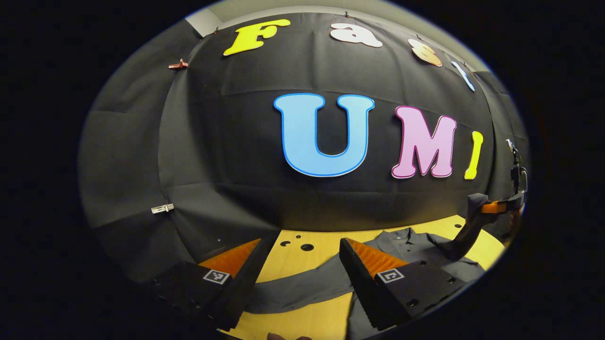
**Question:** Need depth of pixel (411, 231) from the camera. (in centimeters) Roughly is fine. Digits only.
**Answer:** 52

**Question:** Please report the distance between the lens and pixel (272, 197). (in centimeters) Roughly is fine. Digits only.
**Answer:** 57

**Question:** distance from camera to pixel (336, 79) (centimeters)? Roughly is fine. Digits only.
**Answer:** 41

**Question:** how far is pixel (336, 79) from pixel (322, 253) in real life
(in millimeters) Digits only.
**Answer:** 722

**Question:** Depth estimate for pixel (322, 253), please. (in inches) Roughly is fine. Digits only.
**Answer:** 20

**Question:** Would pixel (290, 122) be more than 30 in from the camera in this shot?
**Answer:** Nope.

